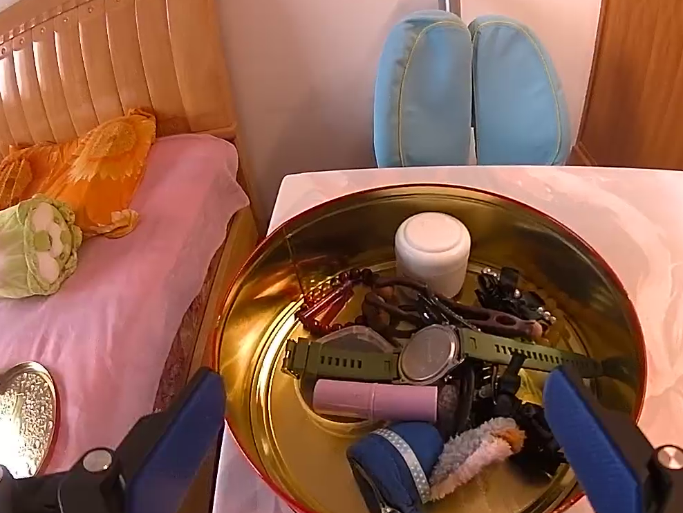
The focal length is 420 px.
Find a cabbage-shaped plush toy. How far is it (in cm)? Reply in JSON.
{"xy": [24, 248], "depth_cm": 61.1}
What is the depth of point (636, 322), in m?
0.227
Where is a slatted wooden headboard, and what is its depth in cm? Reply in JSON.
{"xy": [124, 32], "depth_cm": 87.1}
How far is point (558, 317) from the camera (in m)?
0.322
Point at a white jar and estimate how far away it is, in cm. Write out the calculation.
Position in the image: (431, 242)
Endpoints: (395, 245), (467, 259)
Span in the image = √((467 − 395)² + (259 − 245)²) = 73 px
Physical span ≈ 5.6 cm
Distance = focal length × physical span / span in the image = 420 × 5.6 / 73 = 32.2 cm
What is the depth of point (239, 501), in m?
0.235
